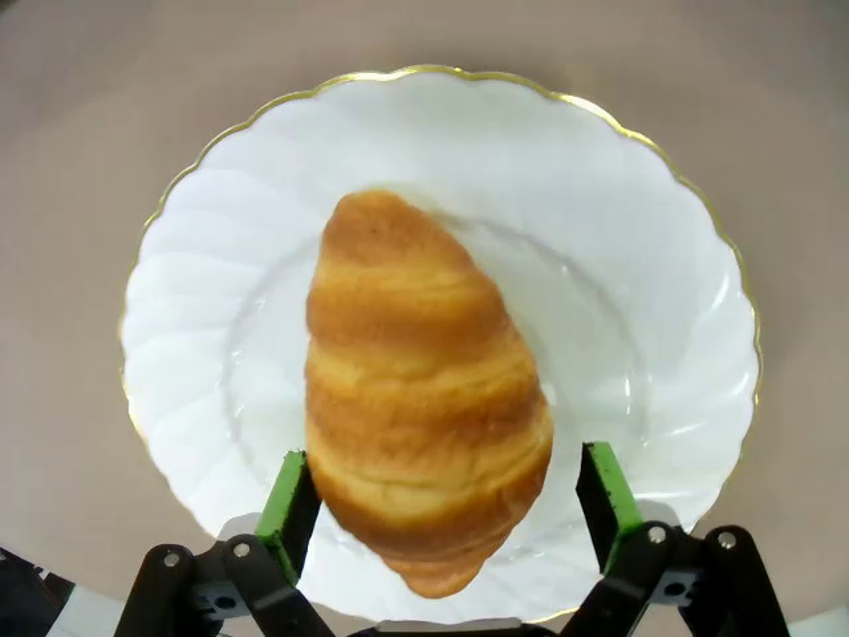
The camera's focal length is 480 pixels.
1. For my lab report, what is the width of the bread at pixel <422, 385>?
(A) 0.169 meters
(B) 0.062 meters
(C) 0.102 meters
B
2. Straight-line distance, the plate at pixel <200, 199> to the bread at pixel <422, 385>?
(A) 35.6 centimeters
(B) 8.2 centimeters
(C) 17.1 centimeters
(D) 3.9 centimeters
B
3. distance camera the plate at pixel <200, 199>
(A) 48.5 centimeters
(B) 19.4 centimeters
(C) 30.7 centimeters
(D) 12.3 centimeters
D
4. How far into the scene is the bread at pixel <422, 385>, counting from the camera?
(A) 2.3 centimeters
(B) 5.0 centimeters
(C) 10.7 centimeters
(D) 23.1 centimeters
C
